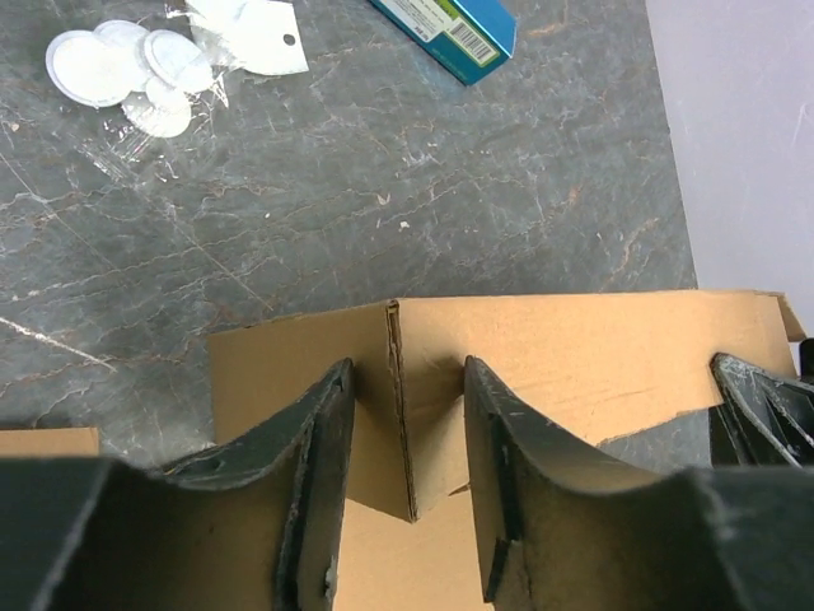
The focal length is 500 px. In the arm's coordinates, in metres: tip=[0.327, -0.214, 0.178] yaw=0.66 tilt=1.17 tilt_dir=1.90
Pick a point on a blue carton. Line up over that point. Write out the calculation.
Blue carton: at (467, 35)
Where the gripper would land: (406, 371)
Gap right in the image ~ 0.149 m
Gap up in the image ~ 0.267 m
Image right, in the arm's axes = (cos(yaw), sin(yaw)) = (cos(0.66), sin(0.66)) = (0.790, 0.613)
Image up, in the arm's axes = (-sin(yaw), cos(yaw)) = (-0.613, 0.790)
Move = gap right * image right + gap up * image up = 0.149 * (0.790, 0.613) + 0.267 * (-0.613, 0.790) = (-0.046, 0.302) m
Target = tip + move = (0.327, -0.214) + (-0.046, 0.302) = (0.281, 0.088) m
Distance to move = sqrt((-0.046)**2 + 0.302**2) = 0.305 m
Lined up already (within 0.02 m)? 0.305 >= 0.02, so no
